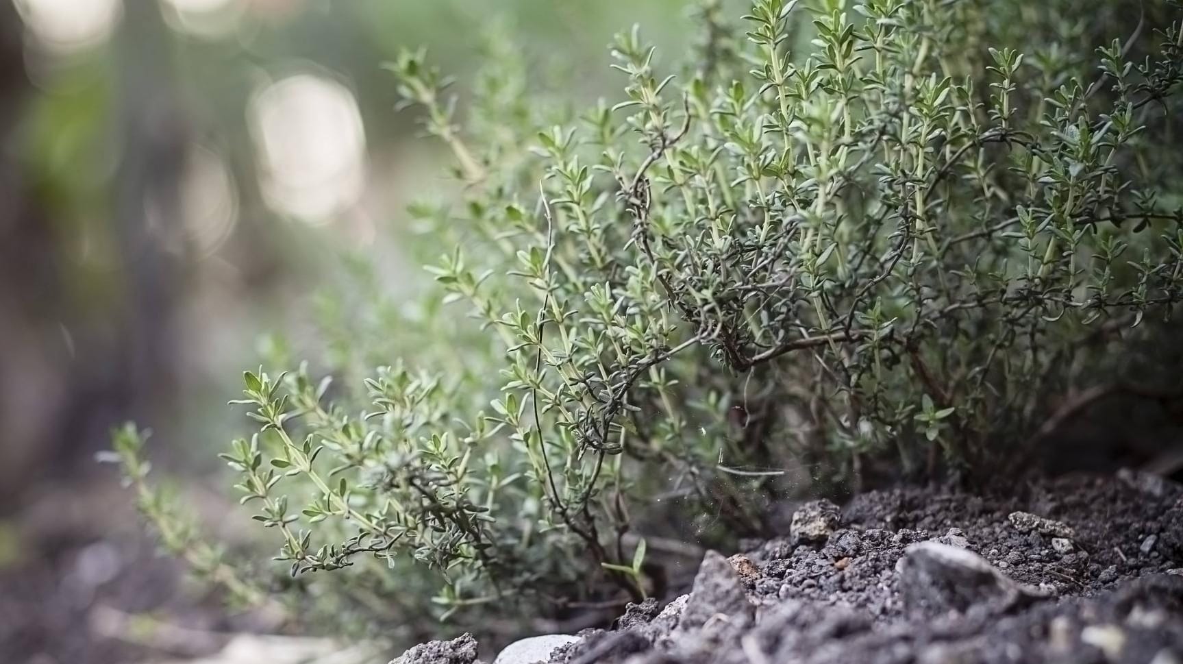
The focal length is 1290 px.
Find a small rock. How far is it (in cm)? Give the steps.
Location: (953, 580)
Edges: (896, 569), (1041, 595)
Span in the image = √((1041 - 896)² + (595 - 569)²) = 147 px
Real span ≈ 3.7 cm
Depth = focal length × real span / span in the image = 1290 × 3.7 / 147 = 32.5 cm
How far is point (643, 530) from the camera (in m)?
0.444
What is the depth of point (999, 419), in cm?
41.2
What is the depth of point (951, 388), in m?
0.404
